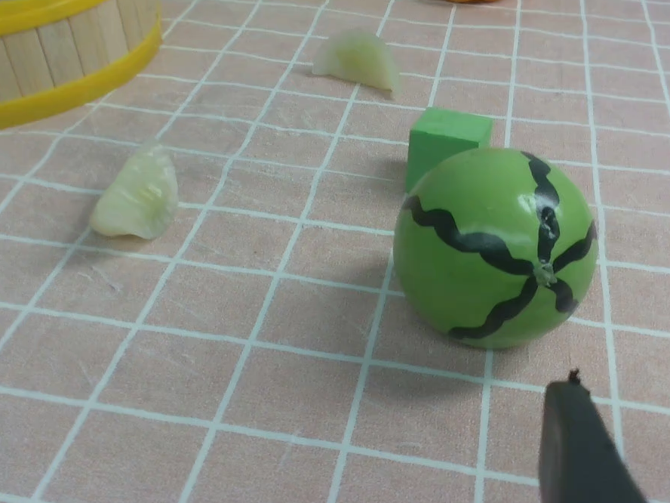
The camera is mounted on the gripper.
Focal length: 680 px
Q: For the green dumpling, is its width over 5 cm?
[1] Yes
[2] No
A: [2]
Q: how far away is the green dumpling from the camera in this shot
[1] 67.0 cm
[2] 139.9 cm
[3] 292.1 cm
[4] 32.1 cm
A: [4]
